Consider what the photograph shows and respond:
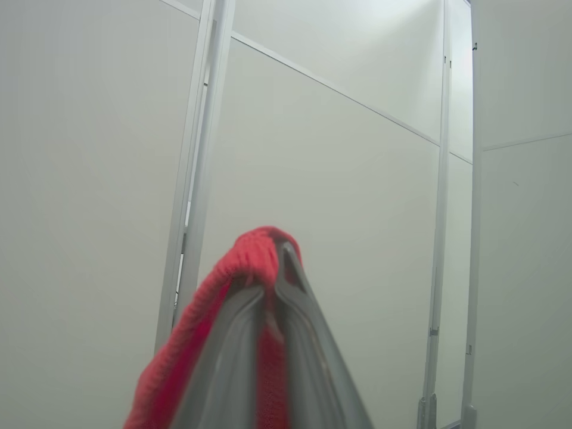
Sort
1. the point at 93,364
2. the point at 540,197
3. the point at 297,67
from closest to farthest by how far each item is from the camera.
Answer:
the point at 93,364 → the point at 297,67 → the point at 540,197

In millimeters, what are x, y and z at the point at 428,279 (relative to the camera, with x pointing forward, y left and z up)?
(1171, -565, -261)

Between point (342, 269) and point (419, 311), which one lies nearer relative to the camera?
point (342, 269)

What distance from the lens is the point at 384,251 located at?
101.8 centimetres

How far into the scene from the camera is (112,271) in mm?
537

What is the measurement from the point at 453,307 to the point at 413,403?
402 millimetres

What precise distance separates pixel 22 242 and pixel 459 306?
1.371 meters

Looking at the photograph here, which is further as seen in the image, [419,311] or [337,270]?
[419,311]

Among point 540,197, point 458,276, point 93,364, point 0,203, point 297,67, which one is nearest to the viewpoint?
point 0,203

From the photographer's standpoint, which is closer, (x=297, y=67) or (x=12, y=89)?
(x=12, y=89)

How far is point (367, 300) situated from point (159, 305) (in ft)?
2.149

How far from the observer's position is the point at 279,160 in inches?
30.50

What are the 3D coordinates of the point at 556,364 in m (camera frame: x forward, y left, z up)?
(0.883, -0.844, -0.468)

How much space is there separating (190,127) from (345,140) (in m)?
0.478

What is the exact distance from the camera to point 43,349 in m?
0.462

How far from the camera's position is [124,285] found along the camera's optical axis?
1.800 feet

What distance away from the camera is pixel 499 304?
1.044 m

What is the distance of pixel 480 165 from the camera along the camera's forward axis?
1.177 metres

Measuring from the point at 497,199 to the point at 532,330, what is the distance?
0.468 meters

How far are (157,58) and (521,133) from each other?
3.995 ft

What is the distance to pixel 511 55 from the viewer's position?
1.143 m

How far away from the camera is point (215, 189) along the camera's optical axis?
2.209 feet

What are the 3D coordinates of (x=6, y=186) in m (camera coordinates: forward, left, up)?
(0.447, 0.457, 0.047)
